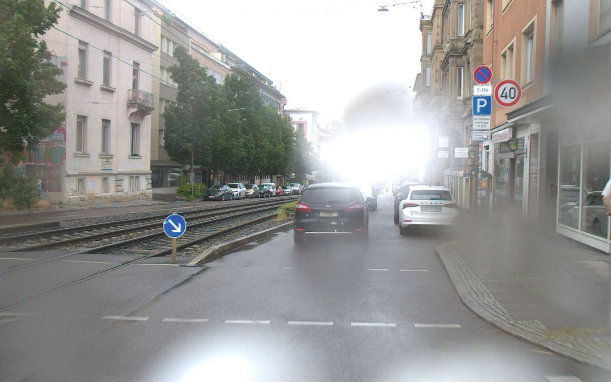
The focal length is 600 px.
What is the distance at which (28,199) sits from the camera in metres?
28.6

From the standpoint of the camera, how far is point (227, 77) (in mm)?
69585

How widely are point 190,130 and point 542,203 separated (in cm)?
4070

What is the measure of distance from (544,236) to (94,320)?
1250 cm

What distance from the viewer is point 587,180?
14.5m

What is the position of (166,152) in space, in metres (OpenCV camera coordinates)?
(-13.63, -3.61, 58.91)

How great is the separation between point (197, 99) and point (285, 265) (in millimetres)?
44551

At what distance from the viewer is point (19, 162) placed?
35.6 meters

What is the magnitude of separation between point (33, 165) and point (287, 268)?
2927 cm

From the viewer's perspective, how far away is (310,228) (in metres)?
13.5

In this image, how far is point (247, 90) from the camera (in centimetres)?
7186

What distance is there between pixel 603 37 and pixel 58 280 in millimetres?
11017

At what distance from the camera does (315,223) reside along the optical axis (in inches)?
529

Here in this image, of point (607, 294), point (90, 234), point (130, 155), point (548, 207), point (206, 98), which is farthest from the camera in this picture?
point (206, 98)

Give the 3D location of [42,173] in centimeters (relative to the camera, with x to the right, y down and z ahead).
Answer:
(-1300, -84, 2981)

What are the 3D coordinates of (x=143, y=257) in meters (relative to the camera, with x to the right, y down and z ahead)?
(-3.65, 1.42, 13.59)

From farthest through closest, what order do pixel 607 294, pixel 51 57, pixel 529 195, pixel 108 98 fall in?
1. pixel 108 98
2. pixel 51 57
3. pixel 529 195
4. pixel 607 294

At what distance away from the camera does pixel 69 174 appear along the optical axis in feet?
116

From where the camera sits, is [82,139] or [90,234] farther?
[82,139]

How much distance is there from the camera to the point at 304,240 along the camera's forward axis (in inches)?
535

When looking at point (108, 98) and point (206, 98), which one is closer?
point (108, 98)

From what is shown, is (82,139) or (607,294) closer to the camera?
(607,294)

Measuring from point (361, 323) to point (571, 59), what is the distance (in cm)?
1022
